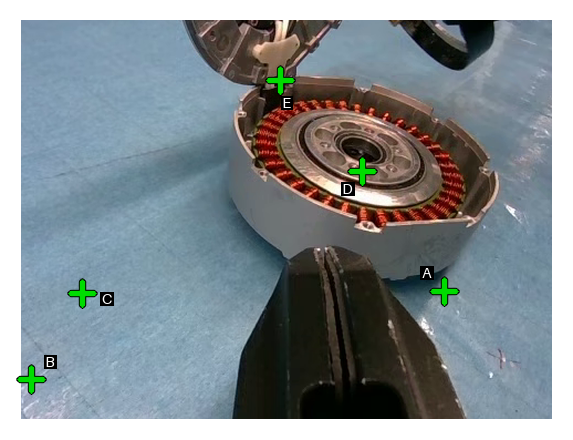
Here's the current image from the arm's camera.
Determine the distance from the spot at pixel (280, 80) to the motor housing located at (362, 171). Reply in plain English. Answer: Just about 5.2 cm.
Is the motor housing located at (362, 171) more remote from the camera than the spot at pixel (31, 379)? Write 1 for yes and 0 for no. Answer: 1
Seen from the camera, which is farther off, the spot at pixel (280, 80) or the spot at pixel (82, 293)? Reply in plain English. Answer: Looks like the spot at pixel (280, 80).
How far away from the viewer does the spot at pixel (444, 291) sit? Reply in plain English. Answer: It's roughly 15.2 cm from the lens.
